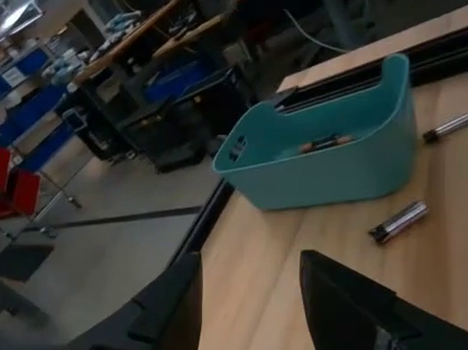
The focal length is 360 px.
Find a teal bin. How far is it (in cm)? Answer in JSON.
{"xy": [284, 178], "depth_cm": 36.3}
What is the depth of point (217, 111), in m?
2.372
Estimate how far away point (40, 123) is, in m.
4.550
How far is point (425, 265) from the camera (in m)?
0.269
